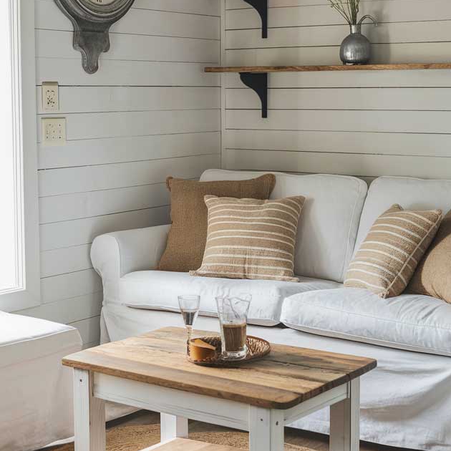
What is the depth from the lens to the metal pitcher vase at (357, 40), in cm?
400.4
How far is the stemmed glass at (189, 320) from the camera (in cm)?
266.2
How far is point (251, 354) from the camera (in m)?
2.69
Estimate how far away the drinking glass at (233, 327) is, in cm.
261.3
